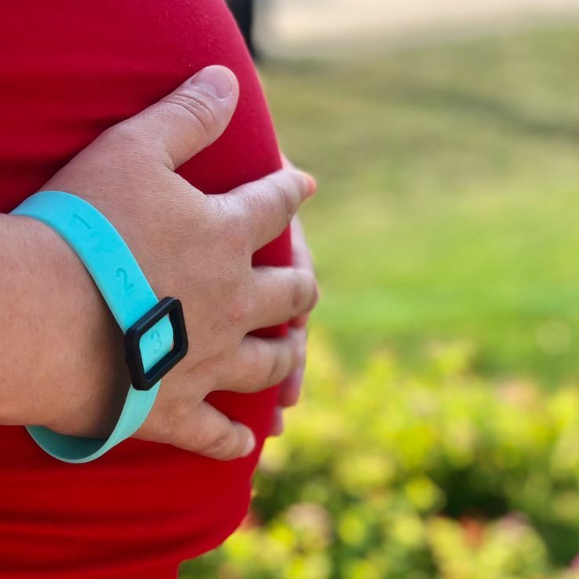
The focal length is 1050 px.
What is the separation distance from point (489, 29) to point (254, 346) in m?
10.00

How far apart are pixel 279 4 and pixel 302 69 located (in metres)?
2.68

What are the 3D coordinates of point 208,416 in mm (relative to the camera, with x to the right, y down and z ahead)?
(-81, 127, 1044)

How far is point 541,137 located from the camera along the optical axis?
7.46 meters

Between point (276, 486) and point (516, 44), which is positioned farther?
point (516, 44)

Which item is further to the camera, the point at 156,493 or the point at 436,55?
the point at 436,55

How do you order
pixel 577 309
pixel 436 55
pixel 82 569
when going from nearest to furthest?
pixel 82 569
pixel 577 309
pixel 436 55

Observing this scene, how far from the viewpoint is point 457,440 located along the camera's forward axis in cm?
318

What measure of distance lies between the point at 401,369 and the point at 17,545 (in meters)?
3.21

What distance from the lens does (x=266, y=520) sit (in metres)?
3.05

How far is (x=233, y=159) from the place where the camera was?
114cm

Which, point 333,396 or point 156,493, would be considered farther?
point 333,396

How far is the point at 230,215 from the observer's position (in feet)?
3.40

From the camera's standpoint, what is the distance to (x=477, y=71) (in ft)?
29.8

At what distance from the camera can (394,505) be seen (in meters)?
2.88

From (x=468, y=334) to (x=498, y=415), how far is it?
3.35 feet

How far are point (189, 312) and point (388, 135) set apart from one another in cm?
660

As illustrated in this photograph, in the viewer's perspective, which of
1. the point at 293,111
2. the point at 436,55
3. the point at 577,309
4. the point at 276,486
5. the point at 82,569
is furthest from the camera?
the point at 436,55

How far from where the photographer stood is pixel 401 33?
10.4 meters

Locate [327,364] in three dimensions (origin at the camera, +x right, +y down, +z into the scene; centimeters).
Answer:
(13, 26, 367)

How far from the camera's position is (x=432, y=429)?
3197 millimetres

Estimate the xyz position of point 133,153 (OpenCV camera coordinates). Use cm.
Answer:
(-14, -13, 96)

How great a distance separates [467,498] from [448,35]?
7.81 m
